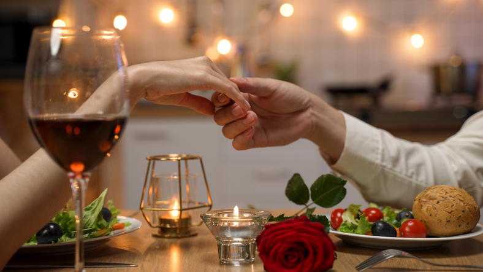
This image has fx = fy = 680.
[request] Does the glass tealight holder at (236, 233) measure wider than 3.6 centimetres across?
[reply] yes
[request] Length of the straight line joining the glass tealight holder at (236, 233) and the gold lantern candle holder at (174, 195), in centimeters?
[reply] 20.4 centimetres
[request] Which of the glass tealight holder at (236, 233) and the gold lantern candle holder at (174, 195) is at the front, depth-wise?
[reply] the glass tealight holder
